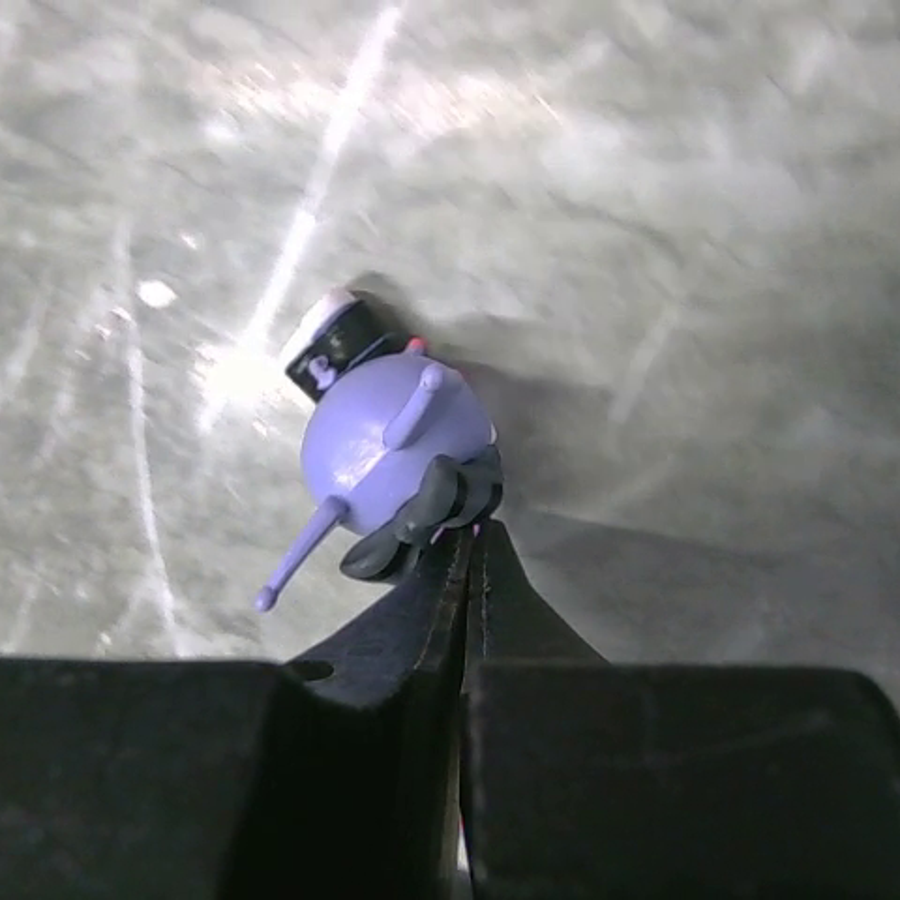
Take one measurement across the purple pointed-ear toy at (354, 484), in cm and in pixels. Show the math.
Actual size ≈ 2.4 cm
Edge pixels: (308, 421), (383, 524)
Size in the image = √((383 − 308)² + (524 − 421)²) = 127 px
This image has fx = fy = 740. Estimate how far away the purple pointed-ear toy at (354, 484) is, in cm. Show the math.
Depth = focal length × actual size ÷ size in the image = 740 × 2.4 ÷ 127 = 14.0 cm
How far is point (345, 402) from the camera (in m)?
0.134
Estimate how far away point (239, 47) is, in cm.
14.7
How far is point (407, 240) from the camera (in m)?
0.150
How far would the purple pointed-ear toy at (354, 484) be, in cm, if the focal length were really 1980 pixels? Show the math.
Depth = focal length × actual size ÷ size in the image = 1980 × 2.4 ÷ 127 = 37.4 cm
